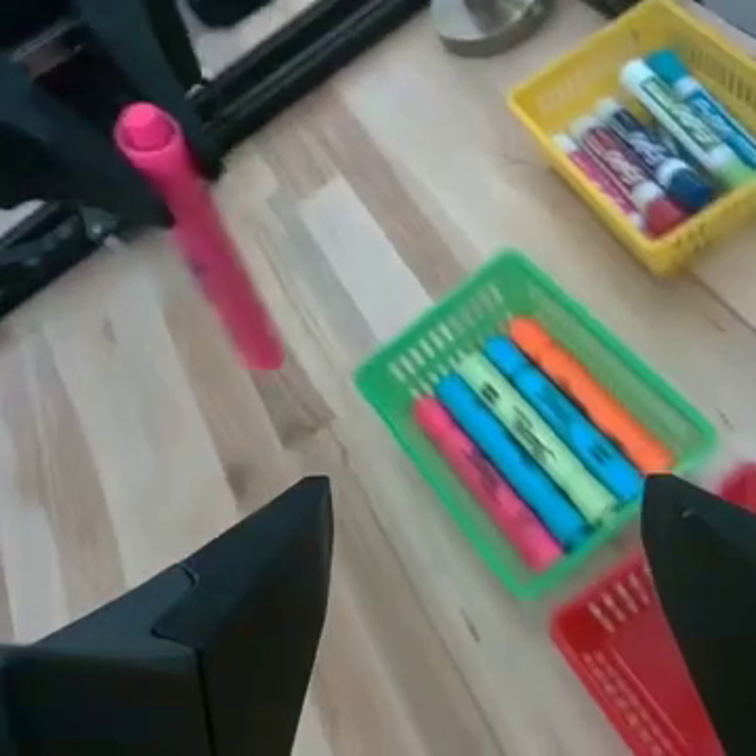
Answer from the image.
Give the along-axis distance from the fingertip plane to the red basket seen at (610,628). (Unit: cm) 15.7 cm
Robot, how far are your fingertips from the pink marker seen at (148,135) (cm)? 13.7 cm
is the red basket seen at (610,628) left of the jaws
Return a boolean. false
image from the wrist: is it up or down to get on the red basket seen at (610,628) down
